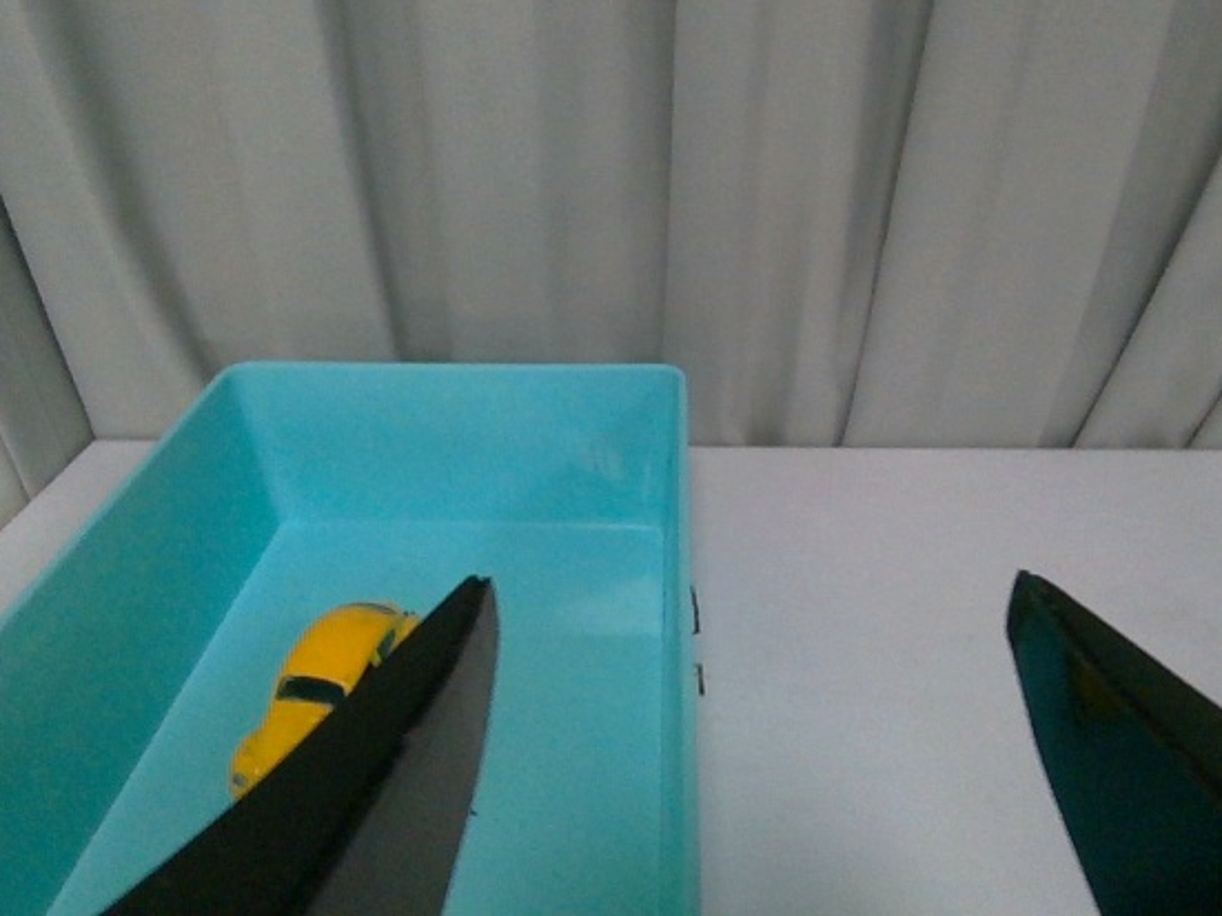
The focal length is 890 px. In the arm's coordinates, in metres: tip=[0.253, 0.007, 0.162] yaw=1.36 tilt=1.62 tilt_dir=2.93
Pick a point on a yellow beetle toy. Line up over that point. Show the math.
Yellow beetle toy: pixel (316, 690)
Going straight down, the gripper lands: below the picture
Offset right in the picture ≈ -0.141 m
Offset up in the picture ≈ 0.181 m
Picture right, in the arm's axes = (cos(yaw), sin(yaw)) = (cos(1.36), sin(1.36)) = (0.209, 0.978)
Picture up, in the arm's axes = (-sin(yaw), cos(yaw)) = (-0.978, 0.209)
Move = offset right * picture right + offset up * picture up = -0.141 * (0.209, 0.978) + 0.181 * (-0.978, 0.209) = (-0.206, -0.100) m
Goal = tip + move = (0.253, 0.007) + (-0.206, -0.100) = (0.047, -0.093) m
Length of the move = sqrt((-0.206)^2 + (-0.100)^2) = 0.229 m
Lined up before moving (within 0.02 m)? 0.229 >= 0.02, so no
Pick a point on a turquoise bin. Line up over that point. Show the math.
Turquoise bin: pixel (617, 433)
Going straight down, the gripper lands: below the picture
Offset right in the picture ≈ -0.025 m
Offset up in the picture ≈ 0.337 m
Picture right, in the arm's axes = (cos(yaw), sin(yaw)) = (cos(1.36), sin(1.36)) = (0.209, 0.978)
Picture up, in the arm's axes = (-sin(yaw), cos(yaw)) = (-0.978, 0.209)
Move = offset right * picture right + offset up * picture up = -0.025 * (0.209, 0.978) + 0.337 * (-0.978, 0.209) = (-0.335, 0.046) m
Goal = tip + move = (0.253, 0.007) + (-0.335, 0.046) = (-0.082, 0.053) m
Length of the move = sqrt((-0.335)^2 + 0.046^2) = 0.338 m
Lined up before moving (within 0.02 m)? 0.338 >= 0.02, so no
